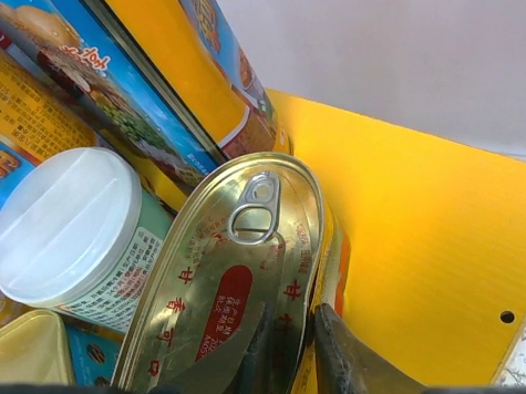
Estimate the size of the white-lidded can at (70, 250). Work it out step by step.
True size ≈ 6.3 cm
Endpoints: (47, 307), (112, 152)
Size in pixels = √((112 − 47)² + (307 − 152)²) = 168 px
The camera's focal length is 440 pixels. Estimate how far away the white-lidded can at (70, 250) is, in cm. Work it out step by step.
Distance from the camera = focal length × true size ÷ size in pixels = 440 × 6.3 ÷ 168 = 16.5 cm
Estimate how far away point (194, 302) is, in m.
0.166
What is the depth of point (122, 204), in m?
0.157
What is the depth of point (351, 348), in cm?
10.0
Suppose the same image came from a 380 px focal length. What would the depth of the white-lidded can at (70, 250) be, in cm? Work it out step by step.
Distance from the camera = focal length × true size ÷ size in pixels = 380 × 6.3 ÷ 168 = 14.2 cm
